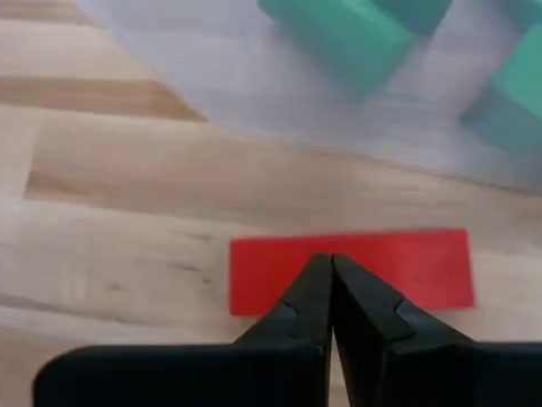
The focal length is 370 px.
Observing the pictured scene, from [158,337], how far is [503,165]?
15.9 cm

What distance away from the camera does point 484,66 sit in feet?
0.497

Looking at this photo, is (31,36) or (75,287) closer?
(75,287)

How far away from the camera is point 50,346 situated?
16.0 centimetres

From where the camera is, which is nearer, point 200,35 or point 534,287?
point 534,287

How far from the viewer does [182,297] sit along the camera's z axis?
15.5 cm

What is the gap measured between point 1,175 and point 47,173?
0.022 m

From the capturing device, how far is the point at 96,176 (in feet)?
0.557

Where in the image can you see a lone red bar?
[405,271]

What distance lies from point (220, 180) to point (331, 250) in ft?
0.188

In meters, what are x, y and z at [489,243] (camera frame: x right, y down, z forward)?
(0.088, 0.016, 0.141)

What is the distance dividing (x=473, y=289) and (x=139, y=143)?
0.495 ft

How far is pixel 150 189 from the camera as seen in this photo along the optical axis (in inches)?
6.50

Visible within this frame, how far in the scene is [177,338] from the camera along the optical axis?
0.503 feet

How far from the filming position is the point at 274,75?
16.5 centimetres

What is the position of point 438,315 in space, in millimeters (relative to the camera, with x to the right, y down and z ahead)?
(66, 44, 139)

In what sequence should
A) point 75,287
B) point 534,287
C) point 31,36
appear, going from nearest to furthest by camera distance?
point 534,287, point 75,287, point 31,36

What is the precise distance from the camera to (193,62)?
172 millimetres
